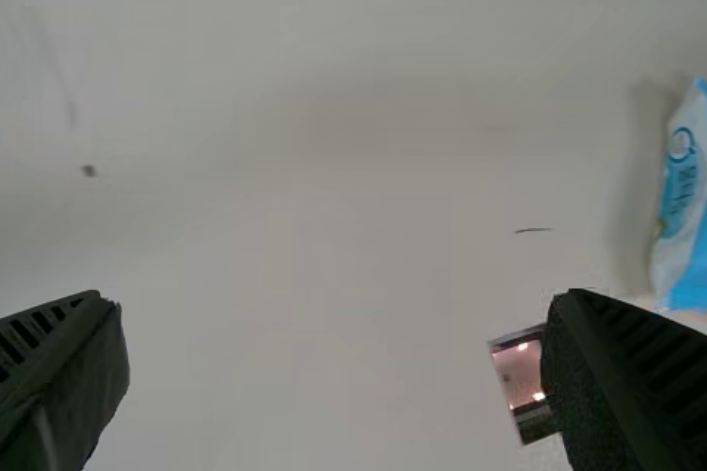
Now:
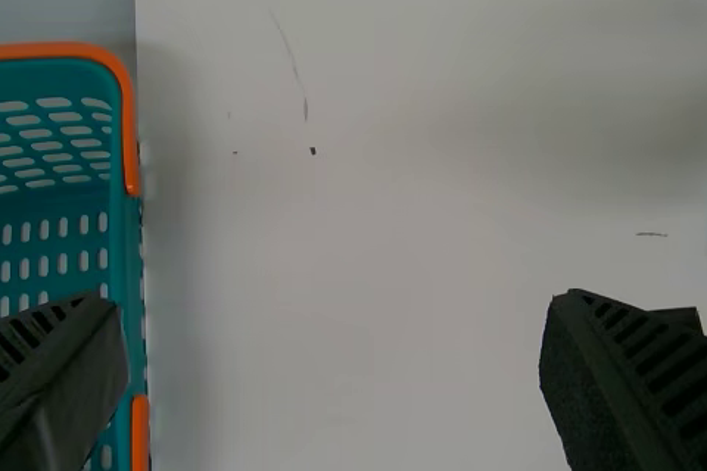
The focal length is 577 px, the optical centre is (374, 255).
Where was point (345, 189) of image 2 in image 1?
[139, 220]
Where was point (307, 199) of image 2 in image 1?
[85, 240]
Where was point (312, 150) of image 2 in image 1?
[88, 171]
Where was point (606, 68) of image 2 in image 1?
[458, 31]
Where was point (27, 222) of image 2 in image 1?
out of view
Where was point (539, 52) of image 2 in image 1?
[377, 16]
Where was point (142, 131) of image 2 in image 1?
out of view
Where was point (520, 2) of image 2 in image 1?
out of view
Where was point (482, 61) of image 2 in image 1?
[306, 32]
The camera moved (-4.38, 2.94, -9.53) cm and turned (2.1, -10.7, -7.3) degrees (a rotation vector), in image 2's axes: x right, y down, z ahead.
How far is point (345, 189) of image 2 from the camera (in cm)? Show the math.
Match in image 1: (139, 220)
Lens distortion: small
Corrected for the turn = (139, 220) rotated by (-2.1, 10.7, 7.3) degrees = (262, 221)
Parallax in x = 262 - 345 = -83 px
Pixels from centre = 262 - 374 = -112 px
Depth = (focal length * move right - pixels from centre * move ahead) / parallax = (577 * (-4.38) - (-112) * (-9.53)) / (-83) = (-2527.26 - 1067.36) / (-83) = -3594.62 / (-83) = 43.3 cm
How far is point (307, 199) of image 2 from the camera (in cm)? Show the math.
Match in image 1: (85, 240)
Lens distortion: small
Corrected for the turn = (85, 240) rotated by (-2.1, 10.7, 7.3) degrees = (212, 234)
Parallax in x = 212 - 307 = -95 px
Pixels from centre = 212 - 374 = -162 px
Depth = (focal length * move right - pixels from centre * move ahead) / parallax = (577 * (-4.38) - (-162) * (-9.53)) / (-95) = (-2527.26 - 1543.86) / (-95) = -4071.12 / (-95) = 42.9 cm
